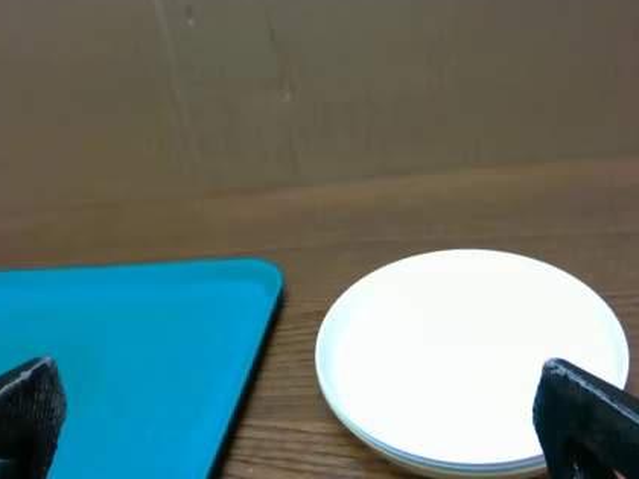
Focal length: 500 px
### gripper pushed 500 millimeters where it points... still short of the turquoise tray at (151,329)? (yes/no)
no

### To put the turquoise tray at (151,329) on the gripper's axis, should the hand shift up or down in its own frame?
down

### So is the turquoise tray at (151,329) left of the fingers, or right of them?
left

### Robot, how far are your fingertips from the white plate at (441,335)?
about 27.5 centimeters

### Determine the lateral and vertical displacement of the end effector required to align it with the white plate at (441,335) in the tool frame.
10.0 centimeters to the right; 15.5 centimeters down

